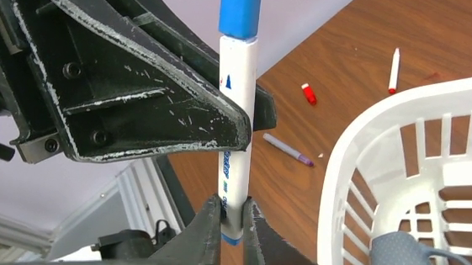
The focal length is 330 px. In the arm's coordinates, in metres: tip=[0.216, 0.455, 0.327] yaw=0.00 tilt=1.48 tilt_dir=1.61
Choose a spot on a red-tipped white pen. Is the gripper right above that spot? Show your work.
Red-tipped white pen: pixel (394, 69)
Spot straight below the gripper: (232, 205)
Error right in the image ≈ 0.120 m
Error up in the image ≈ 0.326 m
Image right, in the arm's axes = (cos(yaw), sin(yaw)) = (cos(0.00), sin(0.00)) = (1.000, 0.000)
Image up, in the arm's axes = (-sin(yaw), cos(yaw)) = (0.000, 1.000)
Move = error right · image right + error up · image up = 0.120 · (1.000, 0.000) + 0.326 · (0.000, 1.000) = (0.120, 0.326) m
Goal = tip + move = (0.216, 0.455) + (0.120, 0.326) = (0.336, 0.781) m
Length of the move = √(0.120² + 0.326²) = 0.347 m
Lined up (within 0.02 m)? 0.347 ≥ 0.02, so no
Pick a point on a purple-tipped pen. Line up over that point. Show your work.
Purple-tipped pen: pixel (287, 150)
Spot straight below the gripper: (232, 205)
Error right in the image ≈ -0.059 m (measured parallel to the ground, though from here the point appears right of the landing spot)
Error up in the image ≈ 0.240 m
Image right, in the arm's axes = (cos(yaw), sin(yaw)) = (cos(0.00), sin(0.00)) = (1.000, 0.000)
Image up, in the arm's axes = (-sin(yaw), cos(yaw)) = (0.000, 1.000)
Move = error right · image right + error up · image up = -0.059 · (1.000, 0.000) + 0.240 · (0.000, 1.000) = (-0.059, 0.240) m
Goal = tip + move = (0.216, 0.455) + (-0.059, 0.240) = (0.157, 0.695) m
Length of the move = √((-0.059)² + 0.240²) = 0.247 m
Lined up to begin with (within 0.02 m)? 0.247 ≥ 0.02, so no
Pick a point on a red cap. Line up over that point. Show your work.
Red cap: pixel (308, 94)
Spot straight below the gripper: (232, 205)
Error right in the image ≈ -0.011 m (measured parallel to the ground, though from here the point appears right of the landing spot)
Error up in the image ≈ 0.330 m
Image right, in the arm's axes = (cos(yaw), sin(yaw)) = (cos(0.00), sin(0.00)) = (1.000, 0.000)
Image up, in the arm's axes = (-sin(yaw), cos(yaw)) = (0.000, 1.000)
Move = error right · image right + error up · image up = -0.011 · (1.000, 0.000) + 0.330 · (0.000, 1.000) = (-0.011, 0.330) m
Goal = tip + move = (0.216, 0.455) + (-0.011, 0.330) = (0.205, 0.785) m
Length of the move = √((-0.011)² + 0.330²) = 0.330 m
Lined up to begin with (within 0.02 m)? 0.330 ≥ 0.02, so no
